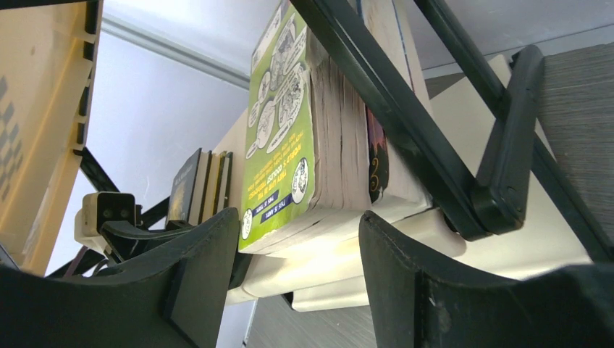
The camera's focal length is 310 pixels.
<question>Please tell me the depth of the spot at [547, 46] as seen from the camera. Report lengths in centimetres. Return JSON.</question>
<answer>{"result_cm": 35}</answer>
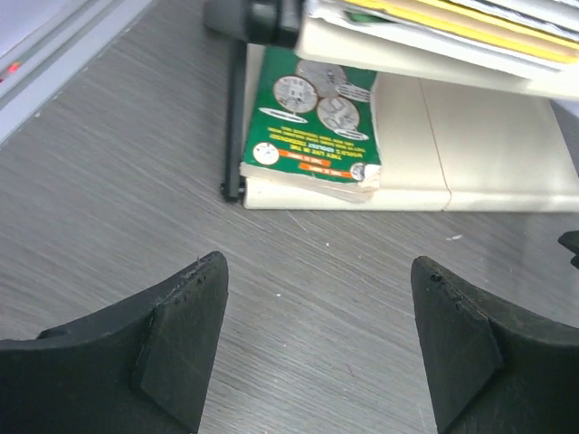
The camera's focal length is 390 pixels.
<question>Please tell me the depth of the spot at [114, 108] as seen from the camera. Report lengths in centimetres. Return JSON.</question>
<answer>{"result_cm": 39}</answer>
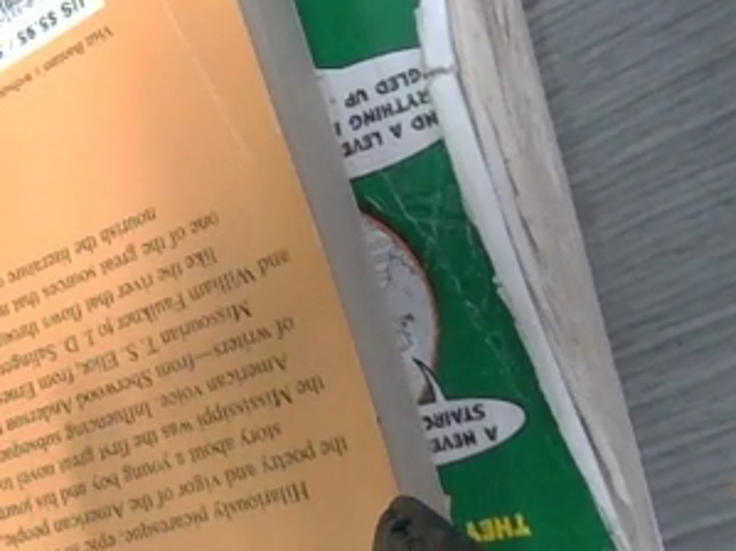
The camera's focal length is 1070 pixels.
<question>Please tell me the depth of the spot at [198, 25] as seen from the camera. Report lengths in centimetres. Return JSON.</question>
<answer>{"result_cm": 17}</answer>
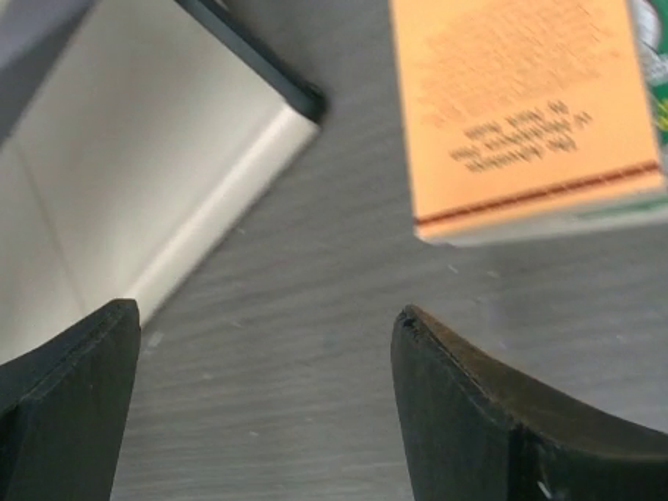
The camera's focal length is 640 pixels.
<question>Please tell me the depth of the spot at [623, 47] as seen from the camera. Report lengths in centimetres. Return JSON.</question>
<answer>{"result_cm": 26}</answer>
